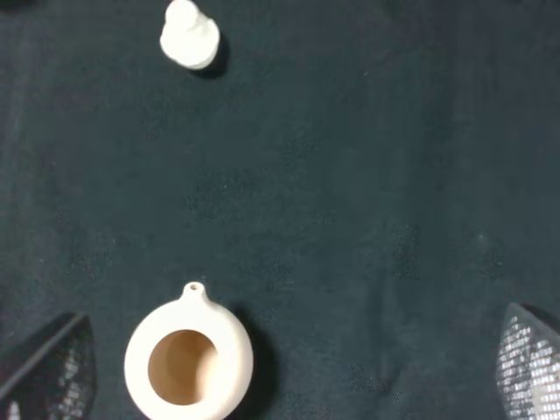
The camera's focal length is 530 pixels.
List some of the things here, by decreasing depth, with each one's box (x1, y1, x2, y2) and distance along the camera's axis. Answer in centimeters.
1. white teapot lid: [160, 0, 220, 70], 42.9 cm
2. white teapot: [124, 282, 253, 420], 39.4 cm

